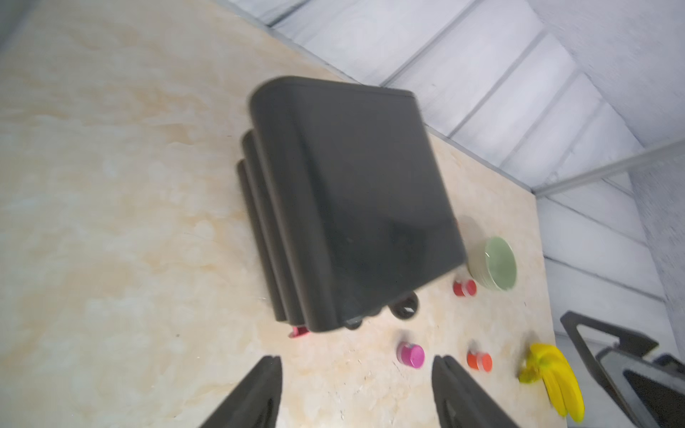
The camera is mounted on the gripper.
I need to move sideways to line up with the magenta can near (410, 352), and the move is 3.8 inches right.
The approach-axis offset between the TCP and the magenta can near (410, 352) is 7.5 inches.
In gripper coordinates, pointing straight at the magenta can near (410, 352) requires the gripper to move down.
